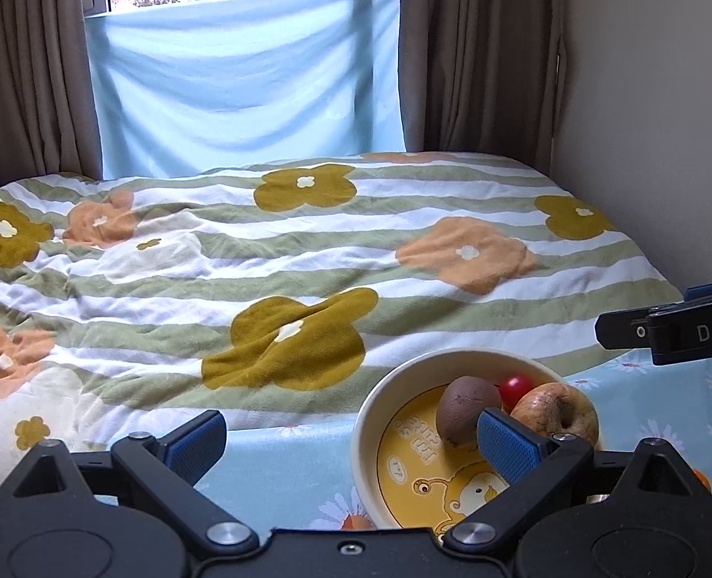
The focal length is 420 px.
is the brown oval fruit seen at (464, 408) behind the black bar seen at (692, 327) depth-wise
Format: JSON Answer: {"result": true}
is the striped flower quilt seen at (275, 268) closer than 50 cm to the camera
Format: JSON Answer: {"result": false}
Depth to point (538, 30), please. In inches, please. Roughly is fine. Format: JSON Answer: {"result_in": 44}
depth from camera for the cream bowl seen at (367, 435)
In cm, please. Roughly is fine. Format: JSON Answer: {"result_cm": 30}
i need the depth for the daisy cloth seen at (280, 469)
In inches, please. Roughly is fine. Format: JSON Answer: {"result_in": 12}
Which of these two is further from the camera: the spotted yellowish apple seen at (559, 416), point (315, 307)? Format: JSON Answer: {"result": "point (315, 307)"}
